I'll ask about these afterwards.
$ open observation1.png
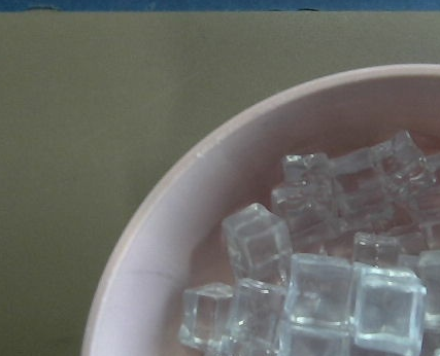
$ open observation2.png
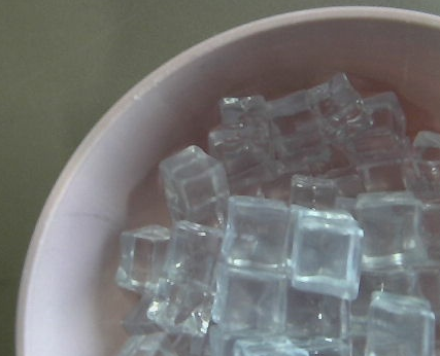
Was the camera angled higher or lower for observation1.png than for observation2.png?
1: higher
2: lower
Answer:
1
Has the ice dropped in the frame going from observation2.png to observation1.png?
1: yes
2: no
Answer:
1
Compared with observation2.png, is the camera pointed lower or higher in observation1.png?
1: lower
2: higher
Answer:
2
